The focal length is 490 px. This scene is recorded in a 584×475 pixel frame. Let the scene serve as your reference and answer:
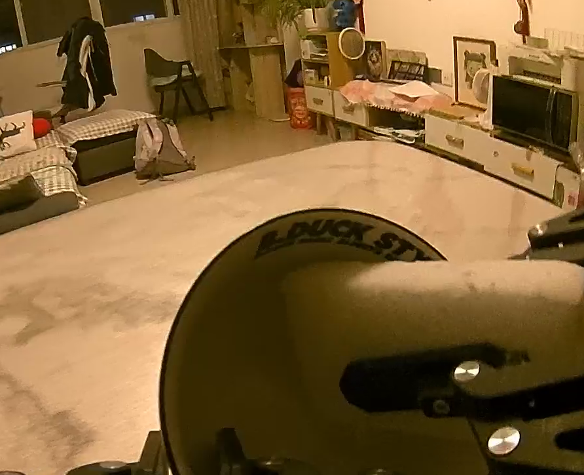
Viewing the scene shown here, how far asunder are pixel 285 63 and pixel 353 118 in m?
1.562

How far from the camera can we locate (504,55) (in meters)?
2.360

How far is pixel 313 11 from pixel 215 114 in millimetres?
2077

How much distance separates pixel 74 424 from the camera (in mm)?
219

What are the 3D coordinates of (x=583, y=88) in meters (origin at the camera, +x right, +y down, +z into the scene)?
(1.377, -0.744, 1.929)

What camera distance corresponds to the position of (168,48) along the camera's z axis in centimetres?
537.8

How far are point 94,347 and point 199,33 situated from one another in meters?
5.817

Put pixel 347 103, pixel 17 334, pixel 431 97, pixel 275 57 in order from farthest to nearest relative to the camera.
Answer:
pixel 275 57 > pixel 347 103 > pixel 431 97 > pixel 17 334

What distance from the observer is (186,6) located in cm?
528.0

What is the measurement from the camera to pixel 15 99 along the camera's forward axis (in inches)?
172.48

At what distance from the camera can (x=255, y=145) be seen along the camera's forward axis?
4215 mm

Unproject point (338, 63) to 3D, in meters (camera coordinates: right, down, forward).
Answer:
(0.427, -1.454, 3.924)

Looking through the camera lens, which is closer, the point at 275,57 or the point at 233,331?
the point at 233,331

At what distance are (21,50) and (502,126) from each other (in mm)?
4567

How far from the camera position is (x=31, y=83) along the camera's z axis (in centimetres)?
453.1

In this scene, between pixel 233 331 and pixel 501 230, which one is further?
pixel 501 230

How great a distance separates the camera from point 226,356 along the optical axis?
0.489 ft
